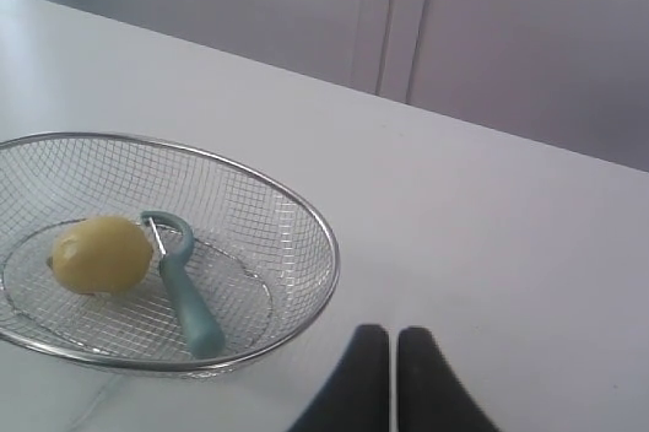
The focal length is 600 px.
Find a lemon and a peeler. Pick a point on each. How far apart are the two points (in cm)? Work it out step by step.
Lemon: pixel (102, 254), depth ≈ 42.8 cm
Peeler: pixel (203, 334), depth ≈ 41.5 cm
Difference across the image ≈ 9.2 cm
Depth difference = 42.8 - 41.5 = 1.3 cm
Total distance = sqrt(difference across the image^2 + depth difference^2) = sqrt(9.2^2 + 1.3^2) = 9.3 cm
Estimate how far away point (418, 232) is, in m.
0.581
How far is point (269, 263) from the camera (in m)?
0.506
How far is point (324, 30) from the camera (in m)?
1.207
